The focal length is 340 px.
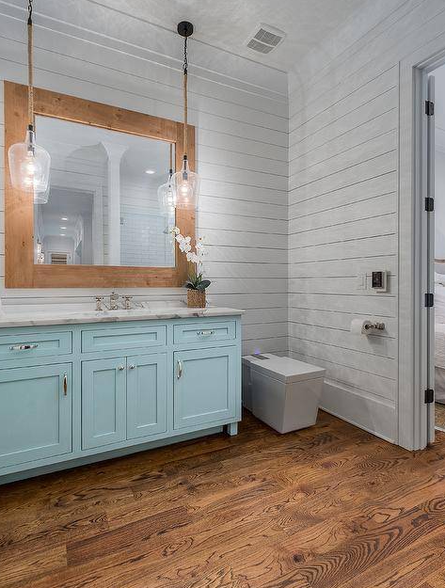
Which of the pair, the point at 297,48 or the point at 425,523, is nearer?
the point at 425,523

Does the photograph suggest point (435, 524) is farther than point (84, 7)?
No

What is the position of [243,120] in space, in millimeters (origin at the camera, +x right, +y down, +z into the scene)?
(186, -1577, 3069)

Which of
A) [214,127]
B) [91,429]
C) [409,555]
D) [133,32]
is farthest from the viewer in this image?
[214,127]

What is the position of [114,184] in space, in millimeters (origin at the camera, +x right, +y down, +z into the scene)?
(-831, -838, 2567)

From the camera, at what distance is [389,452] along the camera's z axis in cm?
228

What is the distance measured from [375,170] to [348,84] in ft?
2.57

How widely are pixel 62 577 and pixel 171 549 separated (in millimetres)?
418

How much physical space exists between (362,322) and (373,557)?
1.39 m

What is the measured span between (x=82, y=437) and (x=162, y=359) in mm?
619

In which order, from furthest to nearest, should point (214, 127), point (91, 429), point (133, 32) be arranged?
point (214, 127)
point (133, 32)
point (91, 429)

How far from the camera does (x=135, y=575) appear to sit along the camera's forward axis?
1.33 meters

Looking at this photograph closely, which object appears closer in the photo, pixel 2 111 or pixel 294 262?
pixel 2 111

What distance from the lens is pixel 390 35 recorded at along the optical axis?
7.46 ft

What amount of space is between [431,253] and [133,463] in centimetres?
231

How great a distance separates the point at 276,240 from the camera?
130 inches

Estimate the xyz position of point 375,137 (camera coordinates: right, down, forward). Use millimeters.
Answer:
(1077, -1103, 2417)

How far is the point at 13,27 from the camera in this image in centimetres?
218

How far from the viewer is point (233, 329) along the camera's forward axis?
247 centimetres

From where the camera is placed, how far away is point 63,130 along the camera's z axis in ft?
7.84

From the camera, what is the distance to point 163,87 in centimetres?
271

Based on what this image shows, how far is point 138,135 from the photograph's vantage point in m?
2.66

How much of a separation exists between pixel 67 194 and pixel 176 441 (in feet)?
6.24
